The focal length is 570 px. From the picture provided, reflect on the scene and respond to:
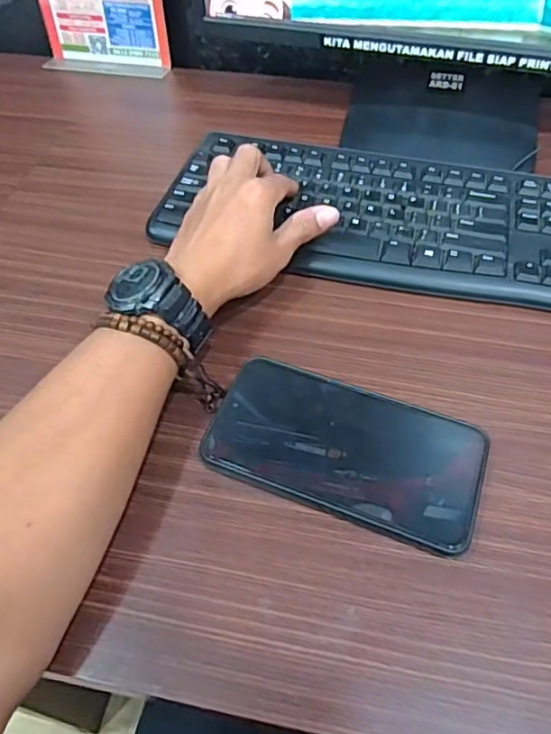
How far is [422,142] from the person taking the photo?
534 mm

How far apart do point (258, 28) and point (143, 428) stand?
1.415 feet

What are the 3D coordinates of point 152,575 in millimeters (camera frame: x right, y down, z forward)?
(-65, 109, 328)

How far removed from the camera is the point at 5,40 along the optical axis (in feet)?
2.336

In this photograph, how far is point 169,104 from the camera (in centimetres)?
62.5

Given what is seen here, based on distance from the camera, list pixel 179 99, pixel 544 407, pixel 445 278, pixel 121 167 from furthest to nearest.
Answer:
pixel 179 99 → pixel 121 167 → pixel 445 278 → pixel 544 407

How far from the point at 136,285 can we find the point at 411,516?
0.688 ft

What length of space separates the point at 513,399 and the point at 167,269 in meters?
0.239

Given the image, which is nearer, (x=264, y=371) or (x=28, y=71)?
(x=264, y=371)

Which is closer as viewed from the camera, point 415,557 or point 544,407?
point 415,557

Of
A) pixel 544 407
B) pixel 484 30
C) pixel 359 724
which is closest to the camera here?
pixel 359 724

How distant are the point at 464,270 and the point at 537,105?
0.287 metres

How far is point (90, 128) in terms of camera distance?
0.612 metres

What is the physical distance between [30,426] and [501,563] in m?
0.257

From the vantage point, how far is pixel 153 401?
33.7cm

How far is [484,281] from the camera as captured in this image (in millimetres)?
417

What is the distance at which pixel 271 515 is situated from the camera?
344 mm

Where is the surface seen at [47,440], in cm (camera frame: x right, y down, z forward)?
(-11.2, 3.4, 29.6)

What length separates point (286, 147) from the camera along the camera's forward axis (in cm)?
51.3

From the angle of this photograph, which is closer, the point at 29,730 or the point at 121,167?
the point at 121,167

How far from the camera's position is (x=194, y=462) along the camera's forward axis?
0.364m

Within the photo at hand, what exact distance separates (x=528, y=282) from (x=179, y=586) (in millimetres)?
310

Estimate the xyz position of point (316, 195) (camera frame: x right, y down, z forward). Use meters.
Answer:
(0.036, -0.148, 0.473)
